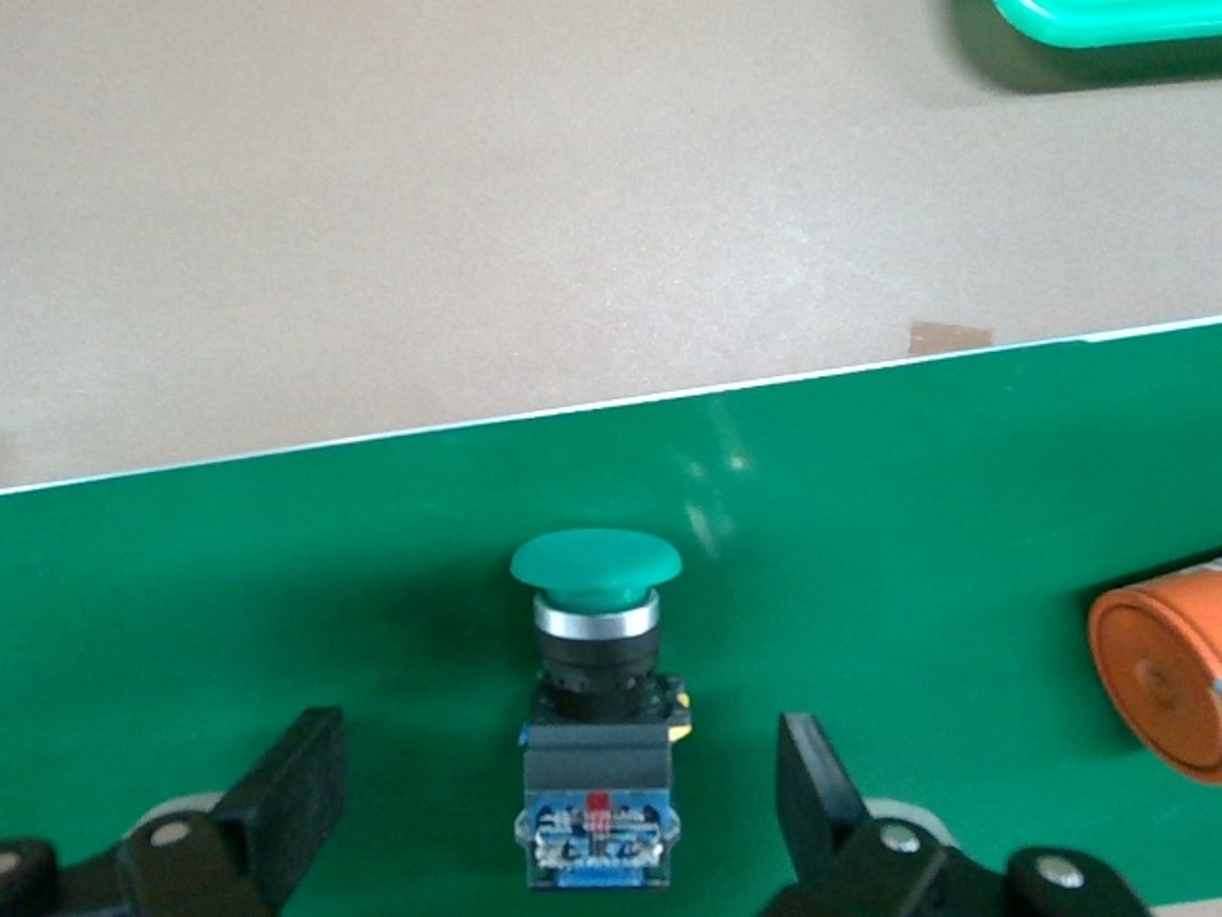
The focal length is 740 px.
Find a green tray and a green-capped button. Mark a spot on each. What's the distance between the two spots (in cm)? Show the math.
Green tray: pixel (1100, 29), depth ≈ 22.6 cm
Green-capped button: pixel (592, 572), depth ≈ 17.2 cm
Offset in the image plane ≈ 22.2 cm
Depth offset = 22.6 - 17.2 = 5.4 cm
Distance = √(offset in the image plane² + depth offset²) = √(22.2² + 5.4²) = 22.8 cm
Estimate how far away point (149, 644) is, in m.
0.18
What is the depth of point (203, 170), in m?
0.25
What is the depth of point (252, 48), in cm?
24.9
